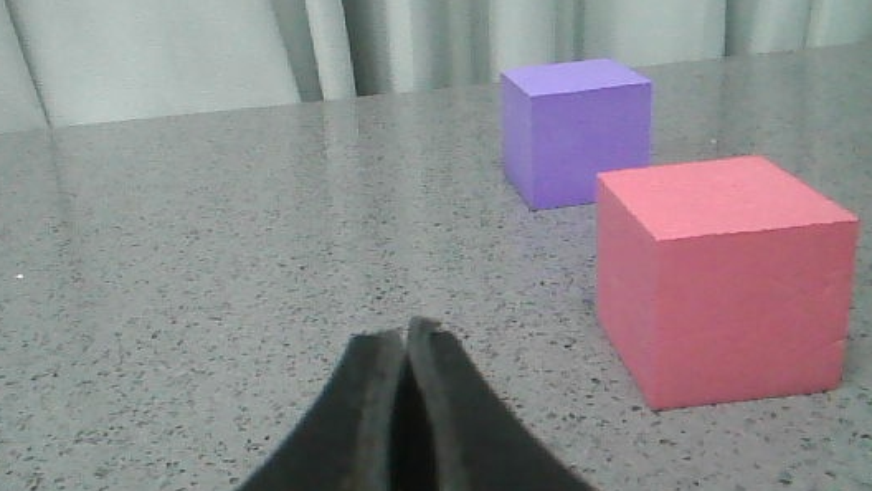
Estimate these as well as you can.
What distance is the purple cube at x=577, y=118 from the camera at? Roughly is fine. 39 cm
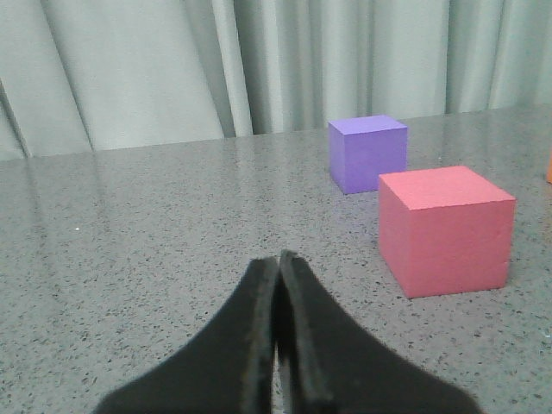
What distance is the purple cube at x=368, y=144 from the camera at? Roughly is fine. 39 cm
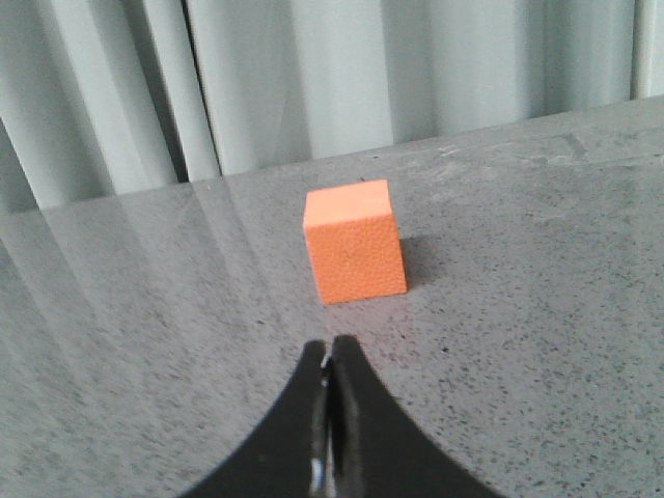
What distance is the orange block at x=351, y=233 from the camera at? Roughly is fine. 33 cm
